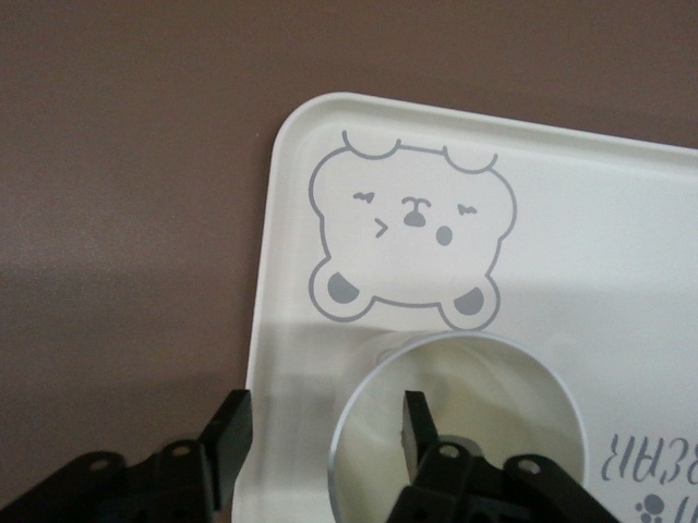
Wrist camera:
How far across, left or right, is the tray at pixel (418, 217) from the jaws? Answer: Just about 42 millimeters to the right.
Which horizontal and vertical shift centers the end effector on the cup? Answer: Jog 70 millimeters to the right and 6 millimeters up.
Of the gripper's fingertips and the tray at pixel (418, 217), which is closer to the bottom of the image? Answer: The gripper's fingertips are nearer the bottom of the image than the tray at pixel (418, 217).
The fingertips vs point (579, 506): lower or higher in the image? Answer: In the image, the fingertips appear higher than point (579, 506).
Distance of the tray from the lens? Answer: Somewhere near 206 millimeters.
